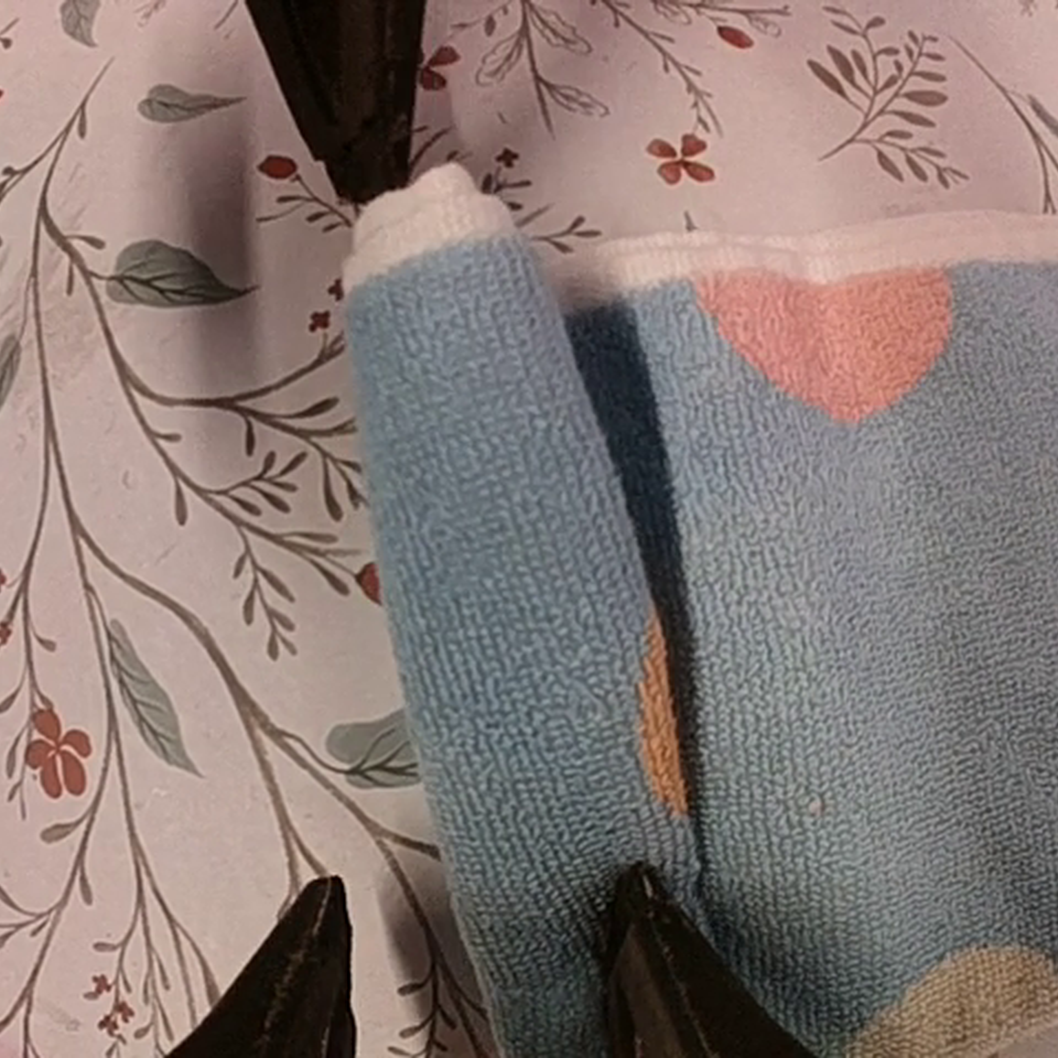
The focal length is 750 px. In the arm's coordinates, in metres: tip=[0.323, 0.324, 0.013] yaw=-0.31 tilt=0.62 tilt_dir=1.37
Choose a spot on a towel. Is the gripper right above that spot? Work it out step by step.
Towel: at (772, 538)
Going straight down, the gripper lands at: (480, 909)
Offset right in the image ~ 0.039 m
Offset up in the image ~ 0.049 m
Image right, in the arm's axes = (cos(yaw), sin(yaw)) = (cos(-0.31), sin(-0.31)) = (0.952, -0.305)
Image up, in the arm's axes = (-sin(yaw), cos(yaw)) = (0.305, 0.952)
Move = offset right * image right + offset up * image up = 0.039 * (0.952, -0.305) + 0.049 * (0.305, 0.952) = (0.052, 0.035) m
New position = tip + move = (0.323, 0.324) + (0.052, 0.035) = (0.375, 0.359) m
Distance to move = sqrt(0.052**2 + 0.035**2) = 0.063 m
Lined up (within 0.02 m)? 0.063 >= 0.02, so no
